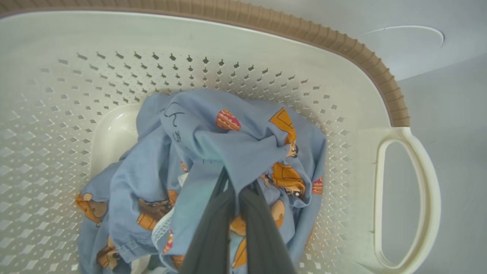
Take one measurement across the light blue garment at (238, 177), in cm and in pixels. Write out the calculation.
Physical span ≈ 22.2 cm
Edges: (88, 185), (323, 173)
Span in pixels = √((323 - 88)² + (185 - 173)²) = 235 px
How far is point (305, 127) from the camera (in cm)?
18.2
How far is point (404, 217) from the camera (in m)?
0.296
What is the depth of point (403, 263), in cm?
12.1
